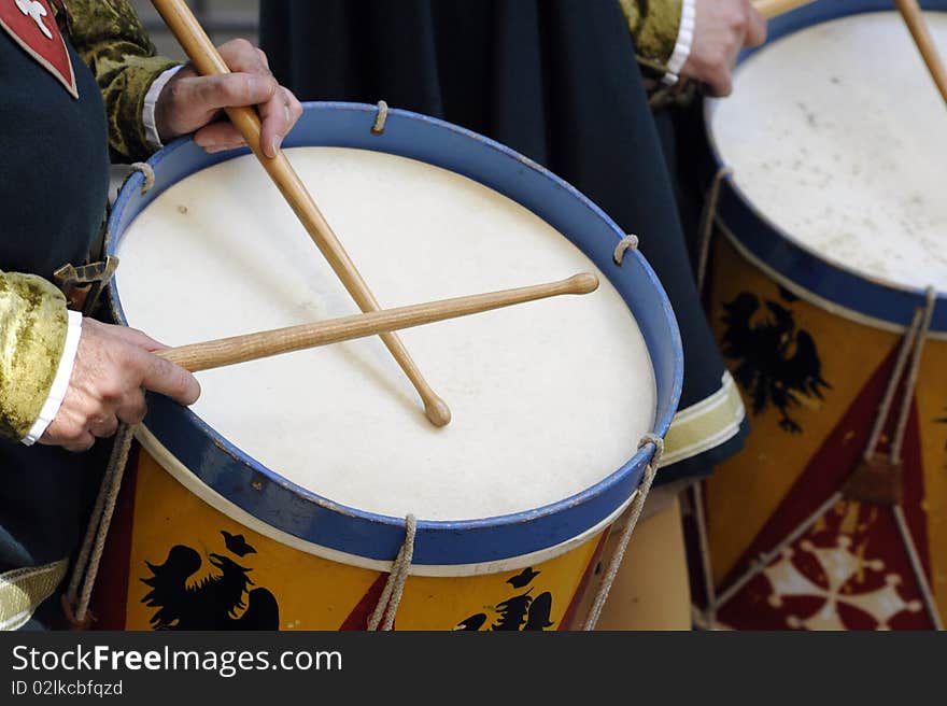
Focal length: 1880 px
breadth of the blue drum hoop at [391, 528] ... 396 millimeters
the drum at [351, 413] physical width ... 388 millimeters
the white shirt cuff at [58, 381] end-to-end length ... 85 millimeters
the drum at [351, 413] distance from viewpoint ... 1270 millimeters
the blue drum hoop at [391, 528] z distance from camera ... 1187 millimeters
